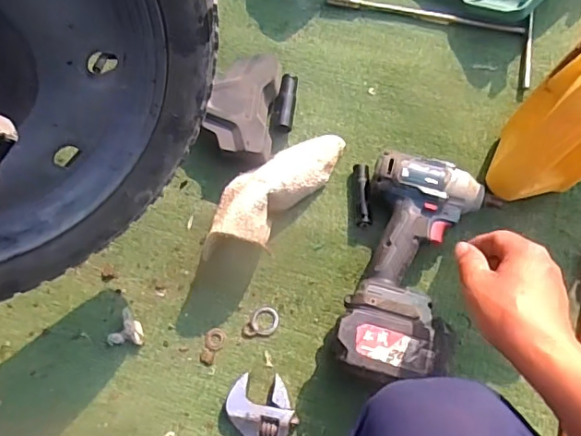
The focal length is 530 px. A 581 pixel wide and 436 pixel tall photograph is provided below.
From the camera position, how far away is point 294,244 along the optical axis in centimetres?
65.2

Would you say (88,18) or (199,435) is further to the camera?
(199,435)

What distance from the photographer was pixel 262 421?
0.584 metres

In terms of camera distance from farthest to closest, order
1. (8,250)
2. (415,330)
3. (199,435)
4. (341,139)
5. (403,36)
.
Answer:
(403,36)
(341,139)
(199,435)
(415,330)
(8,250)

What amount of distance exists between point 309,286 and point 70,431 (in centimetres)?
32.5

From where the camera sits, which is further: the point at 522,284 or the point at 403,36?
the point at 403,36

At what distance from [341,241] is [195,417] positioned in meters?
0.268

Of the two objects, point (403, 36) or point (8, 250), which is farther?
point (403, 36)

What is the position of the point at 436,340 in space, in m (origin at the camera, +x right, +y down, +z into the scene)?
(0.149, 0.125, 0.540)

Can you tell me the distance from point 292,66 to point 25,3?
1.328ft

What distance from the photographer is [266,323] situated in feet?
2.066

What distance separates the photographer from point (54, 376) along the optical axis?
63.5 centimetres

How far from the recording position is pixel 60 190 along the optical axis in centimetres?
48.6

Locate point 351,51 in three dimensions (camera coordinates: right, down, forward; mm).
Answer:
(85, -231, 734)

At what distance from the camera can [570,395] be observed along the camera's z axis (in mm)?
363

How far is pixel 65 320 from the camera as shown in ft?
2.142

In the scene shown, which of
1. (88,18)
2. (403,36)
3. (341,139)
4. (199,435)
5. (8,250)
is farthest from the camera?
(403,36)

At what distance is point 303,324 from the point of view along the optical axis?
0.629 meters

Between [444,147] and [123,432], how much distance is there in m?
0.526

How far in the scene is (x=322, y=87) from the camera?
71.5 cm

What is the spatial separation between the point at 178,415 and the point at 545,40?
0.688m

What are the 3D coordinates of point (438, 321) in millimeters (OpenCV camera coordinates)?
(154, 108, 550)

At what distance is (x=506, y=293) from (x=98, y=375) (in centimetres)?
47.0
